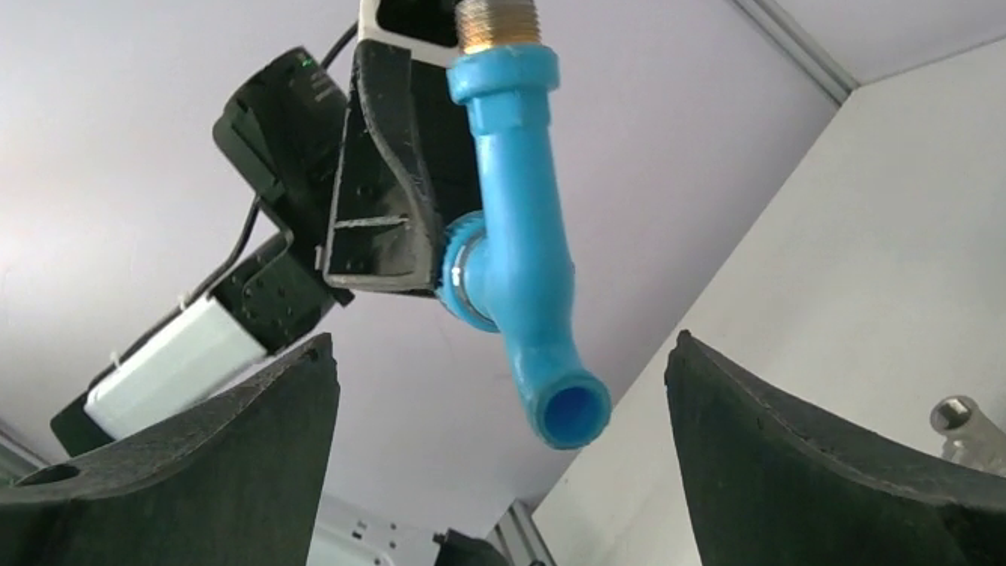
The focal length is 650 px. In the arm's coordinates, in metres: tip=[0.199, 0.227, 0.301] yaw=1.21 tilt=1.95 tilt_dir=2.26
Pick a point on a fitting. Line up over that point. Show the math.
Fitting: pixel (975, 434)
Going straight down, the gripper lands at: (514, 355)
Gap right in the picture ~ 0.070 m
Gap up in the picture ~ 0.173 m, after correcting for the viewing angle (in raw pixels, the point is below the landing spot)
Picture right, in the arm's axes = (cos(yaw), sin(yaw)) = (cos(1.21), sin(1.21)) = (0.353, 0.936)
Picture up, in the arm's axes = (-sin(yaw), cos(yaw)) = (-0.936, 0.353)
Move = gap right * picture right + gap up * picture up = 0.070 * (0.353, 0.936) + 0.173 * (-0.936, 0.353) = (-0.137, 0.127) m
Target = tip + move = (0.199, 0.227) + (-0.137, 0.127) = (0.062, 0.354) m
Length of the move = sqrt((-0.137)**2 + 0.127**2) = 0.187 m
Lined up to begin with (within 0.02 m)? 0.187 >= 0.02, so no
